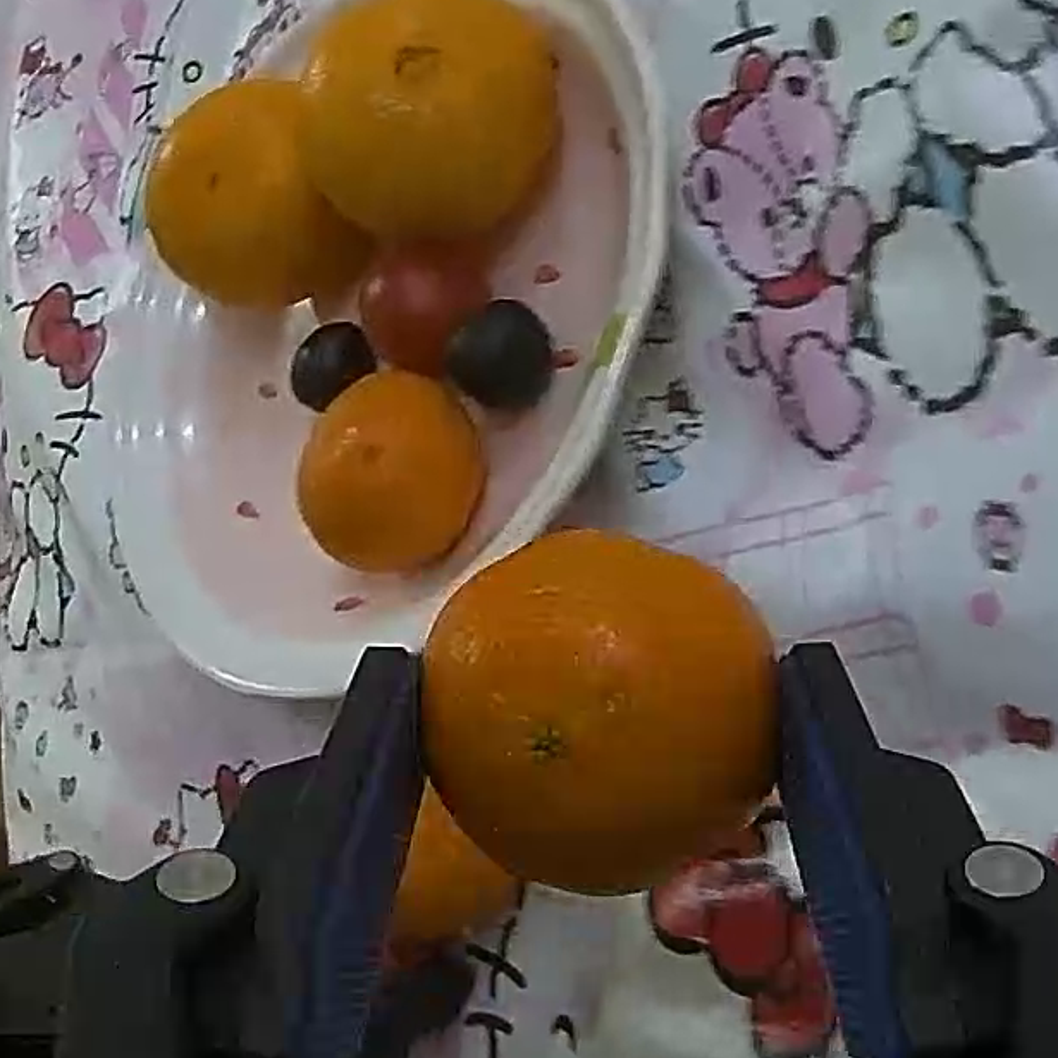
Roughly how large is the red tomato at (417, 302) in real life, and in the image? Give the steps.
True size ≈ 3.0 cm
Opposite edges: (382, 357), (455, 247)
Size in the image = √((455 − 382)² + (357 − 247)²) = 132 px
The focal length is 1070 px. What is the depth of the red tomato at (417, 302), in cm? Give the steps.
Depth = focal length × true size ÷ size in the image = 1070 × 3.0 ÷ 132 = 24.3 cm
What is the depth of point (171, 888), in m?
0.075
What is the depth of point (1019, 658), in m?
0.151
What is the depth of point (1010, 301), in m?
0.162
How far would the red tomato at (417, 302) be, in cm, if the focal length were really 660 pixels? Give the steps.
Depth = focal length × true size ÷ size in the image = 660 × 3.0 ÷ 132 = 15.0 cm
